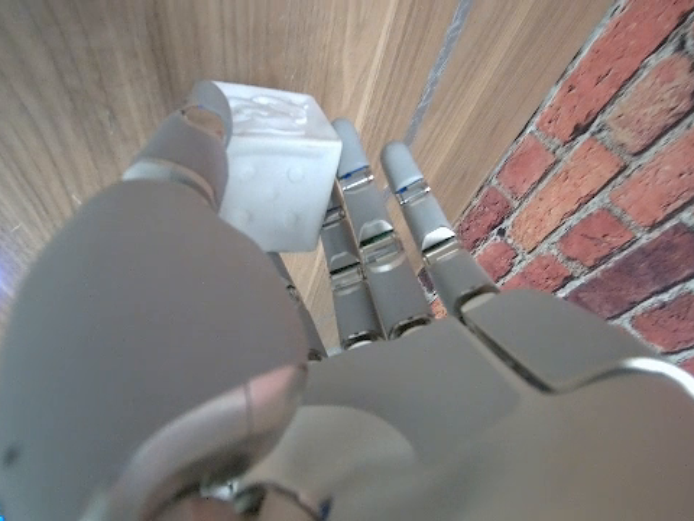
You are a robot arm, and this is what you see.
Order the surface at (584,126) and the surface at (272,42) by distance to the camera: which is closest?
the surface at (272,42)
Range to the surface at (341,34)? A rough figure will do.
220 mm
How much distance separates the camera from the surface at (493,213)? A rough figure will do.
605 mm
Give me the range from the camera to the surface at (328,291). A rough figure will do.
545 mm
